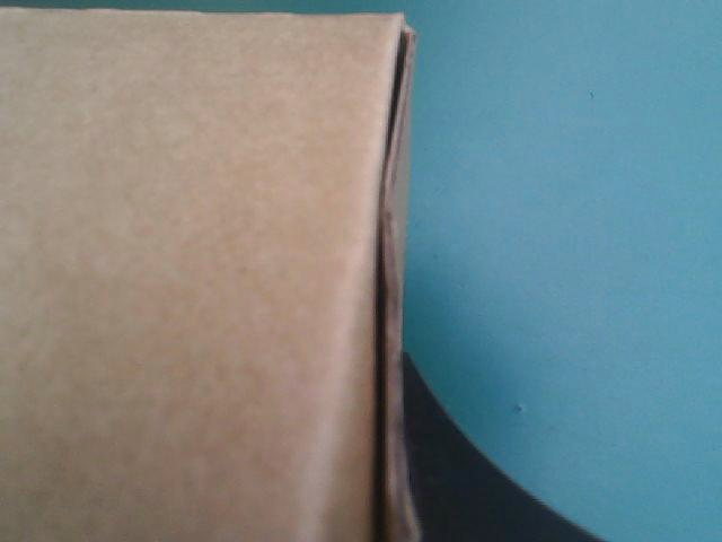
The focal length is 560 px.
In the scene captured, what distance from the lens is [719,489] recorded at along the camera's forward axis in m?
0.256

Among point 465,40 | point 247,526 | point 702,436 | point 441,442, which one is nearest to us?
point 247,526

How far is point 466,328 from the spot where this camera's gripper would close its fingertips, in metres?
0.174

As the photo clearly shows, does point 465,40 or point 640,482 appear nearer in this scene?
point 640,482

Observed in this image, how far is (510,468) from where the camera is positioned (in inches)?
10.65

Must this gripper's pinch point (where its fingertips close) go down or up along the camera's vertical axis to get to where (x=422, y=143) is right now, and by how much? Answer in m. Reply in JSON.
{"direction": "up", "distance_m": 0.088}

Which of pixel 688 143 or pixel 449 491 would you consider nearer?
pixel 449 491

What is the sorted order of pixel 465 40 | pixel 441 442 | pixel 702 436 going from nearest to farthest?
pixel 441 442, pixel 702 436, pixel 465 40

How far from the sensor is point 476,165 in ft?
0.989

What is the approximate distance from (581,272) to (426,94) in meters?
0.127

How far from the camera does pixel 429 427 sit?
8.8 centimetres

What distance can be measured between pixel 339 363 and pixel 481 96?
0.856ft

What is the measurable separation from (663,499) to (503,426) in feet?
0.251

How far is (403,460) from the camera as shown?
78mm

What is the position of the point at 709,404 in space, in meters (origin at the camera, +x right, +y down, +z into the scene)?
(0.162, 0.074, 0.262)

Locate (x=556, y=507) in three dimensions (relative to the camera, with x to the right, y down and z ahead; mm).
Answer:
(92, 123, 264)

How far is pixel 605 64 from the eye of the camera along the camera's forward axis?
29.7 centimetres

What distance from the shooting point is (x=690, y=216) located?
27.7 centimetres

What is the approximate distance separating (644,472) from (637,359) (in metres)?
0.051

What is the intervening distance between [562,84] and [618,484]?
0.202 m

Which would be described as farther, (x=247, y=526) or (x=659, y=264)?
(x=659, y=264)

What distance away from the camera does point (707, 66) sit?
0.942 ft

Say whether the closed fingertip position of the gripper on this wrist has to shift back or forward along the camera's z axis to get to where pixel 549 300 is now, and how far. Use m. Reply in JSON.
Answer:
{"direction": "forward", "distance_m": 0.160}

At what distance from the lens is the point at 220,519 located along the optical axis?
6.2 centimetres

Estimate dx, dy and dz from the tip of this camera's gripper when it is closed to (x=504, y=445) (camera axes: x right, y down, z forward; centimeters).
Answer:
(6.9, 6.6, 15.2)

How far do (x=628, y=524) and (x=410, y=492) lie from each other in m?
0.244

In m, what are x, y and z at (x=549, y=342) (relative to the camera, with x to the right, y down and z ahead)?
(0.095, 0.049, 0.279)
